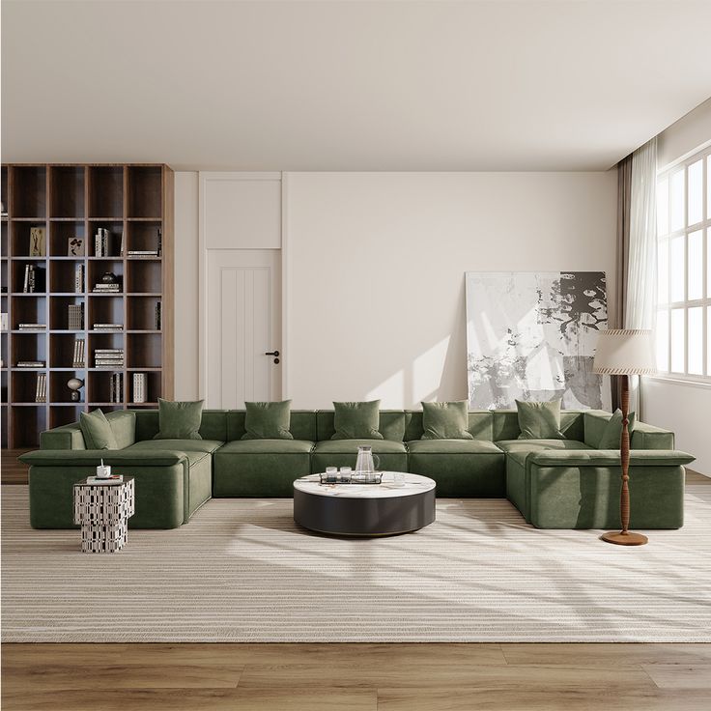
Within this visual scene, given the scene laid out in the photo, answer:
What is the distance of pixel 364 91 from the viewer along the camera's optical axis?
20.3 ft

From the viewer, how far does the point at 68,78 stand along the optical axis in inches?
233

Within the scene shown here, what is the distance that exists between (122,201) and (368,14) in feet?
17.0

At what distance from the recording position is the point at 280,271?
920cm

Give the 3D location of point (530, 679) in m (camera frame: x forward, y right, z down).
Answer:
(2.84, 0.69, 1.27)

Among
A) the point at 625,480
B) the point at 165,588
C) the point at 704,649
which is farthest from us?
the point at 625,480

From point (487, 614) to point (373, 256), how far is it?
20.4ft

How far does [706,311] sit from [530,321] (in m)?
2.28

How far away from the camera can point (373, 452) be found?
625 centimetres

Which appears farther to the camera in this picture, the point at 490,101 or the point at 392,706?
the point at 490,101

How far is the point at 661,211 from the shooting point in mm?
8188

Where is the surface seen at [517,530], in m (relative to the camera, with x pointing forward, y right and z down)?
(5.11, 1.14, 1.23)

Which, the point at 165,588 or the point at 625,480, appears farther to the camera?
the point at 625,480

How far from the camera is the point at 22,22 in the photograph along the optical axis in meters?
4.89

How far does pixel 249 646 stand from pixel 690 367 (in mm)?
6059

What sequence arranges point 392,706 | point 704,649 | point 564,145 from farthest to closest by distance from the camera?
point 564,145
point 704,649
point 392,706

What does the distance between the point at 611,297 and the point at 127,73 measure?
623 cm

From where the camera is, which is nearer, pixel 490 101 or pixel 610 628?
pixel 610 628

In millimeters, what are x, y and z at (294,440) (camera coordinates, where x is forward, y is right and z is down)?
(6781, -572, 788)

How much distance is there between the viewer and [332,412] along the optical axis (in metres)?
7.07

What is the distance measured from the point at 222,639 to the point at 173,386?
6207 mm

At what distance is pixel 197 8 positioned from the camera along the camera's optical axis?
4656 millimetres

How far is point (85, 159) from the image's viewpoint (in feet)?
28.0
